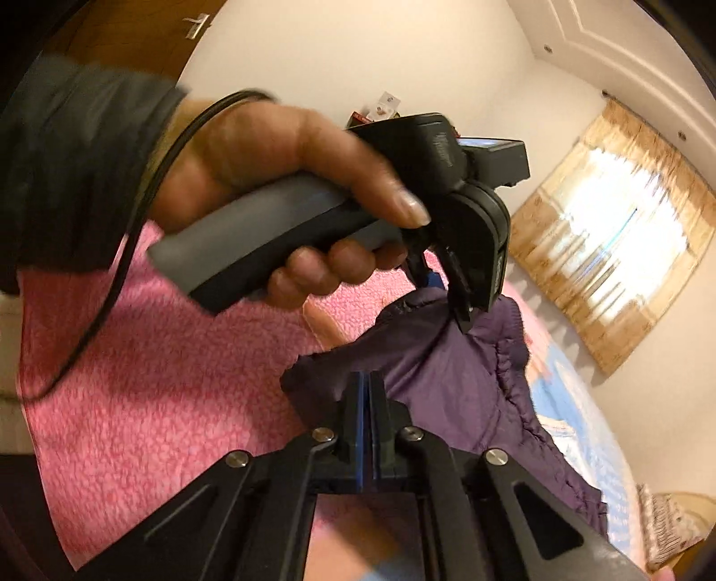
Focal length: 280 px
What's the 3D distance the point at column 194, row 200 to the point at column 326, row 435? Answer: about 3.8 inches
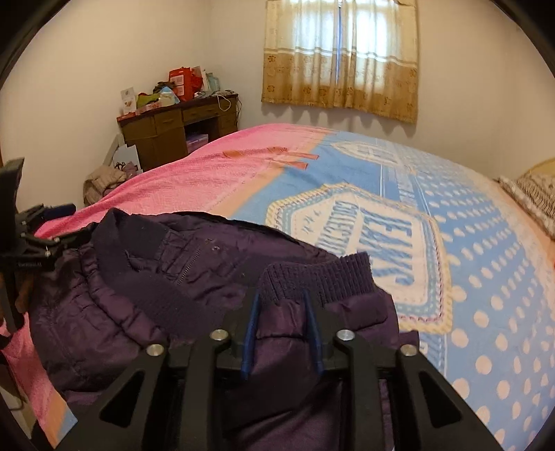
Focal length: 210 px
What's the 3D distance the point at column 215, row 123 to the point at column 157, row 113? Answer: about 29.0 inches
